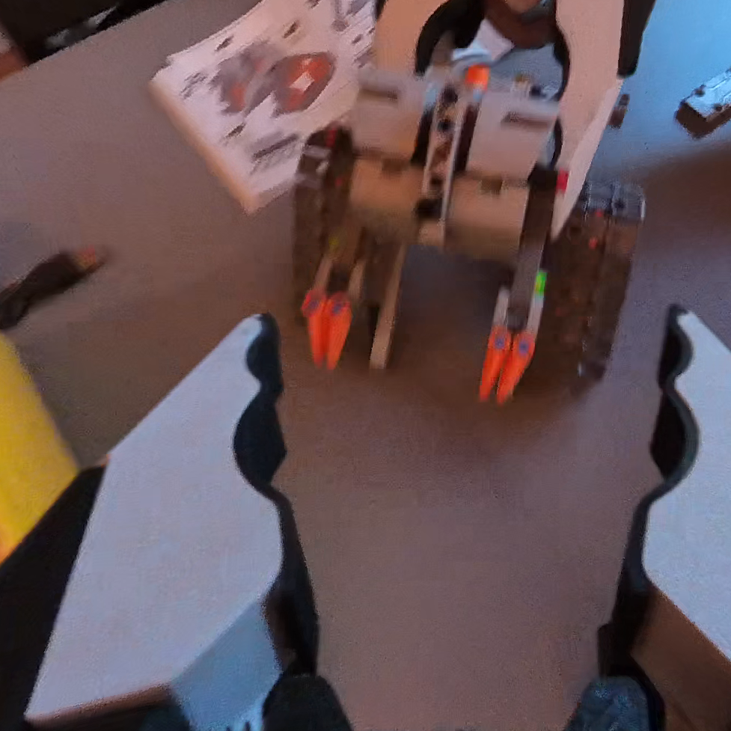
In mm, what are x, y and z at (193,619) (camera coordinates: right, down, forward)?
(-18, 28, 72)

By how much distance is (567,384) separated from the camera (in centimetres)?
29.9

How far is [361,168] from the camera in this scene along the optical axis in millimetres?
194

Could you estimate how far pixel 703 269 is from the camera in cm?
31.0

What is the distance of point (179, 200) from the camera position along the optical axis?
0.381m

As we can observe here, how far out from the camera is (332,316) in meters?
0.211

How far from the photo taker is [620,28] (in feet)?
0.685

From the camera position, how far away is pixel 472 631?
265 millimetres

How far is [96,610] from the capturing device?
75 mm

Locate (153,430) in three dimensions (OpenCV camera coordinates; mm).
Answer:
(-32, 10, 103)

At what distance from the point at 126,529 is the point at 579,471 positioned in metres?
0.241
